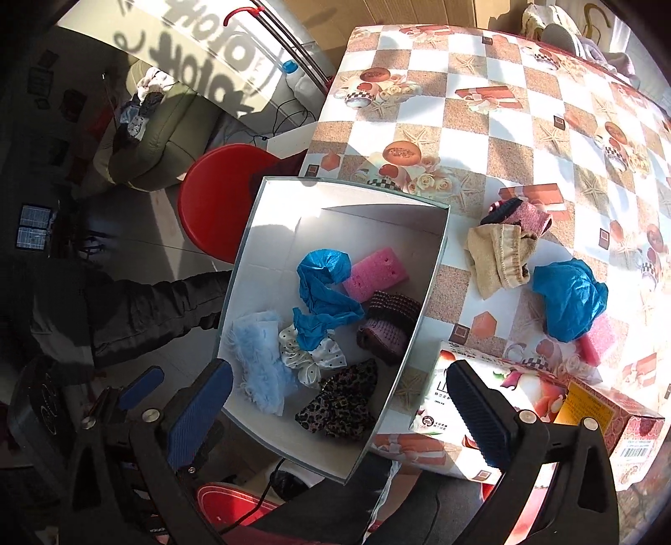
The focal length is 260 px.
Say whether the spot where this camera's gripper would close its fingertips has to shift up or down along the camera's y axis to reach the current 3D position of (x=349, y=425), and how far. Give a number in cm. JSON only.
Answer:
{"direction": "down", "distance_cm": 12.4}

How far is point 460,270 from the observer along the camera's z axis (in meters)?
0.274

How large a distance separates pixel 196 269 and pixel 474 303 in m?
1.361

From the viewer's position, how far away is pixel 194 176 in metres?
0.505

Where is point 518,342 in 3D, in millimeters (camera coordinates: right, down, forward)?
(208, 65, 241)

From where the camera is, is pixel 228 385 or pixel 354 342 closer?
pixel 228 385

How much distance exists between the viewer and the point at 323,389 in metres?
0.288

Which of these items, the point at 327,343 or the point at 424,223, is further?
the point at 327,343

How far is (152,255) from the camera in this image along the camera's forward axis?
4.839 ft

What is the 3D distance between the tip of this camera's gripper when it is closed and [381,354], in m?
0.132

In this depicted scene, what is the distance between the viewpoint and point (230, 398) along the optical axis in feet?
0.973

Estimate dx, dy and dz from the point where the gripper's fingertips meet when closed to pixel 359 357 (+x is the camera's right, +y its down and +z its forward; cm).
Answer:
(2.5, 5.1, 18.1)

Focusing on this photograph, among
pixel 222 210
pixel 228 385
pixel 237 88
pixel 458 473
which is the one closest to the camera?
pixel 228 385

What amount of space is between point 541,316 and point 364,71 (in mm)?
455

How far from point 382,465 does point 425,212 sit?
498mm

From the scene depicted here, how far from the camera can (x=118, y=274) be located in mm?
1739

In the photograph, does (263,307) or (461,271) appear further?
(263,307)

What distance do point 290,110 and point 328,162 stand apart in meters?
0.854

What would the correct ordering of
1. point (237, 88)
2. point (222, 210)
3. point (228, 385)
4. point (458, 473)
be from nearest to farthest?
point (228, 385) < point (458, 473) < point (222, 210) < point (237, 88)

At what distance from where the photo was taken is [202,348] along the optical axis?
120.7cm

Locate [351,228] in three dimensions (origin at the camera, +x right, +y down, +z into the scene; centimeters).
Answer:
(1.7, -7.4, 32.5)

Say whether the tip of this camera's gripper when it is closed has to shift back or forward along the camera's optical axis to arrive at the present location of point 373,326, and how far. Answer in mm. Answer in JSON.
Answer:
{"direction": "forward", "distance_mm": 124}

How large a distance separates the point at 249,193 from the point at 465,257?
567 mm

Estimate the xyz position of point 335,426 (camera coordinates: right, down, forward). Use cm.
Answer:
(-0.3, 16.3, 26.9)

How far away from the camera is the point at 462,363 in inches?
3.93

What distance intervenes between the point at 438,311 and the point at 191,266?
1.371m

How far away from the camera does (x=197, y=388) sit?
0.081m
